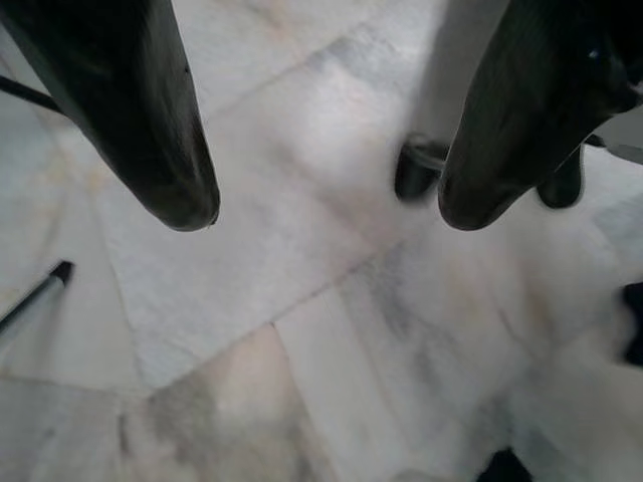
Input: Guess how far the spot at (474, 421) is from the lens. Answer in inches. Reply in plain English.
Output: It's 23.7 inches away.
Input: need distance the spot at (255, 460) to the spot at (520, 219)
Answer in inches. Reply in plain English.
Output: Around 21.7 inches.
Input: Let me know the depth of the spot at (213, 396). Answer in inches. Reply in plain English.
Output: It's 24.4 inches away.
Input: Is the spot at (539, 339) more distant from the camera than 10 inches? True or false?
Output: true
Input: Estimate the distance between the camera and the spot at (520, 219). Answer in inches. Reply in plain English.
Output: I'd estimate 24.3 inches.
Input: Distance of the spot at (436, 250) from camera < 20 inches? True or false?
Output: false
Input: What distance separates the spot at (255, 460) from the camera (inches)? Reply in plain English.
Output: Roughly 24.3 inches.
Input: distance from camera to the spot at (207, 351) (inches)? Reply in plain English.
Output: Depth: 24.5 inches.
